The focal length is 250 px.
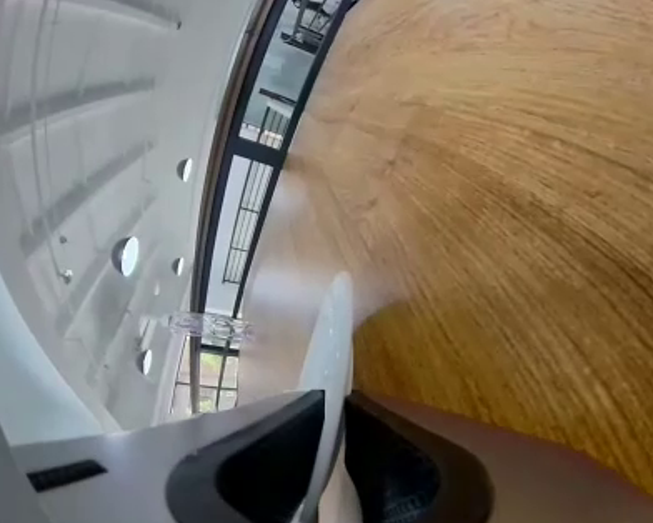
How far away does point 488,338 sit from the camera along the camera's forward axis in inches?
3.24

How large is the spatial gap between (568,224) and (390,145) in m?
0.146

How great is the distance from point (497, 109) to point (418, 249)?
8.2cm

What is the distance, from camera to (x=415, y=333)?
0.390 ft

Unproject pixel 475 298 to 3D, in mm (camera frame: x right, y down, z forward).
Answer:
(61, 15, 93)

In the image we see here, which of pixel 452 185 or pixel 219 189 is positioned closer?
pixel 452 185

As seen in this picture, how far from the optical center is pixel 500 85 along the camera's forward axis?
0.096 metres

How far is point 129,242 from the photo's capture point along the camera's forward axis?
95.84 inches

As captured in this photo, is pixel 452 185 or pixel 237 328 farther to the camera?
pixel 237 328

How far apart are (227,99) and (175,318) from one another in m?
0.576

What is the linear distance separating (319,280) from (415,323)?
14.1 cm

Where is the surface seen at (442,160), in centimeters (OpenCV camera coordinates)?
(6.4, -5.7, 12.7)

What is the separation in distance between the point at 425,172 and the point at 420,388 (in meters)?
0.119

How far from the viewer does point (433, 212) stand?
4.99 inches

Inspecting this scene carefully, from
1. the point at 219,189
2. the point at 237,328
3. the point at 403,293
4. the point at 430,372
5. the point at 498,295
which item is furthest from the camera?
the point at 219,189

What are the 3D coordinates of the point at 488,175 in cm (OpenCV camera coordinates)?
(7.2, -3.9, 9.8)

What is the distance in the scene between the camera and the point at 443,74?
137 mm

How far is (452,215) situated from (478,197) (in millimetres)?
16

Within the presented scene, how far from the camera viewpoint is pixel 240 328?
553 mm

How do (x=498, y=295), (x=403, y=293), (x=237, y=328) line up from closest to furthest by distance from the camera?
1. (x=498, y=295)
2. (x=403, y=293)
3. (x=237, y=328)

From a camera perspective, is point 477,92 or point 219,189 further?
point 219,189

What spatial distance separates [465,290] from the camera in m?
0.098

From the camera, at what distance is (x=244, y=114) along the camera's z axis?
0.642m
